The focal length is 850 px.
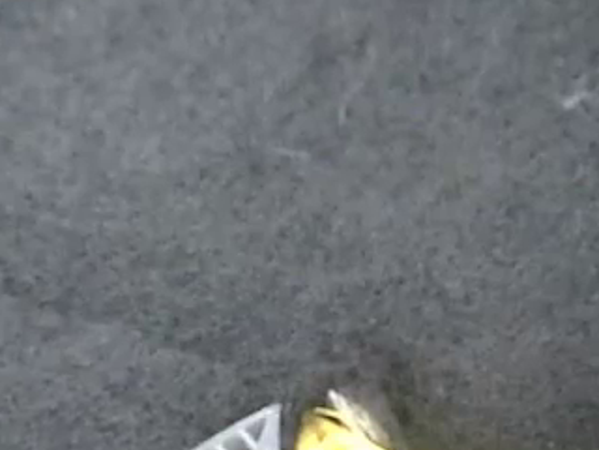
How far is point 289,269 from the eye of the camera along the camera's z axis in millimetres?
106

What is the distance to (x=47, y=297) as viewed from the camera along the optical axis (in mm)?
109

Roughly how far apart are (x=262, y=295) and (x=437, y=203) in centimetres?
2.4

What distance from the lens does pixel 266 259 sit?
106 mm

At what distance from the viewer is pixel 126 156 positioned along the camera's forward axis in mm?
104

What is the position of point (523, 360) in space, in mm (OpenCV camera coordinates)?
(29, 17, 107)

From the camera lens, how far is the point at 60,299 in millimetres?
109

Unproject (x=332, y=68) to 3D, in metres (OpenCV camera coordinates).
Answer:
(0.004, -0.018, 0.099)

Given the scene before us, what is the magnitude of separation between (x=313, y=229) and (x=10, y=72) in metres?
0.039

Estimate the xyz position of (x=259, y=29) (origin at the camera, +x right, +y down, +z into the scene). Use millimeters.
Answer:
(-4, -22, 99)

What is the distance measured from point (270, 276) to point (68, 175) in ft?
0.089

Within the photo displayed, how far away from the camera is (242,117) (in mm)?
102

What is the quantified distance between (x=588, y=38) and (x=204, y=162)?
4.6 cm

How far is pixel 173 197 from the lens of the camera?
0.104 m

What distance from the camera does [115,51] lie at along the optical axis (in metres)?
0.101

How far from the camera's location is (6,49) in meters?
0.101
